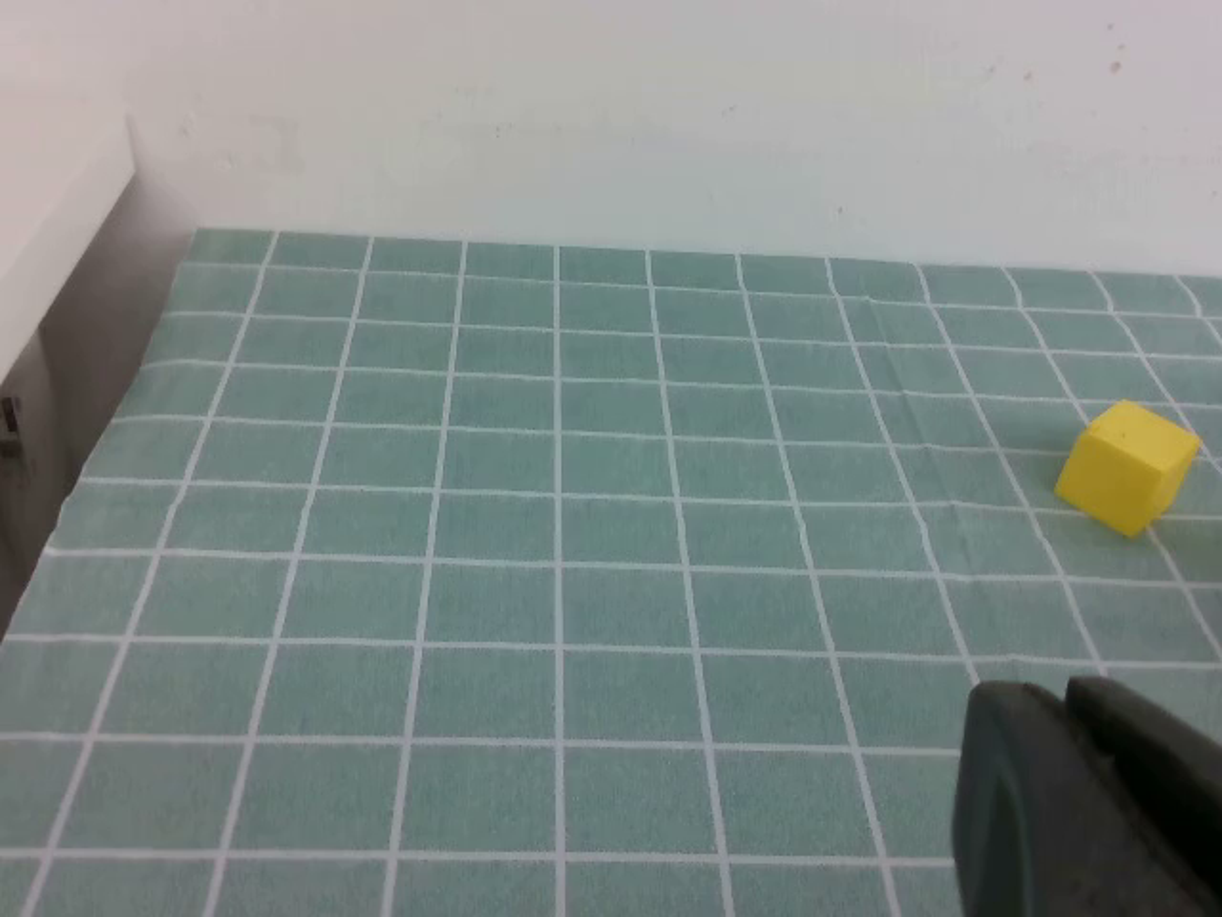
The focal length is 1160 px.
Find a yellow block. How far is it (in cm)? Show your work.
Position in the image: (1131, 459)
Endpoints: (1100, 520), (1153, 414)
Apparent size = √((1153 - 1100)² + (520 - 414)²) = 119 px
Real size ≈ 4.8 cm
Distance = focal length · real size / apparent size = 1160 · 4.8 / 119 = 46.8 cm
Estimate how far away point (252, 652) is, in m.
0.39
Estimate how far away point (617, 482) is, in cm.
47.6
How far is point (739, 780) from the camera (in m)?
0.36
